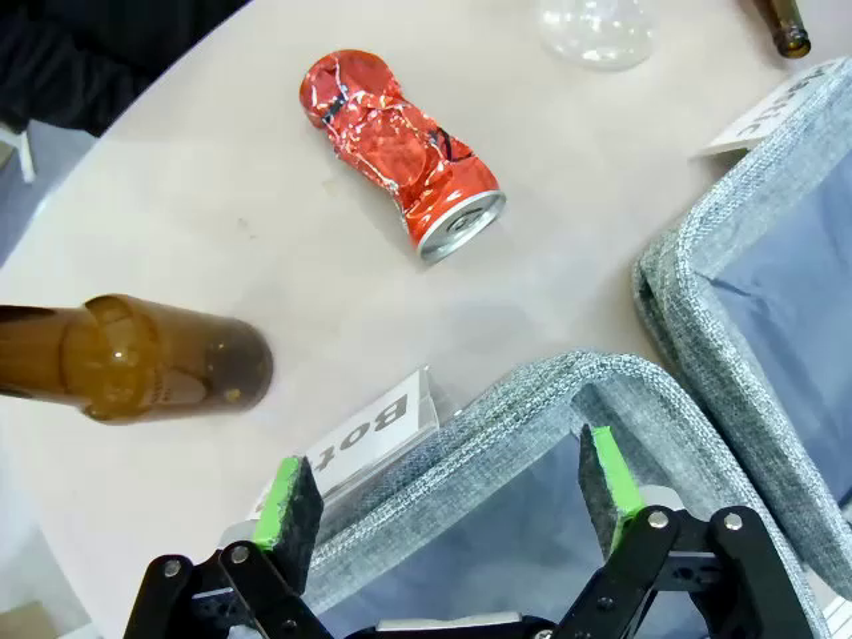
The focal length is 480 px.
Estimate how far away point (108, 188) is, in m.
0.300
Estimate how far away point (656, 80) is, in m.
0.245
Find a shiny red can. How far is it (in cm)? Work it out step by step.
Location: (400, 148)
Endpoints: (363, 175), (433, 118)
Span in pixels = sqrt((433 - 363)^2 + (175 - 118)^2) = 90 px
Real span: about 4.4 cm
Distance from the camera = focal length * real span / span in pixels = 480 * 4.4 / 90 = 23.5 cm
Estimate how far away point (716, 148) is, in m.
0.221
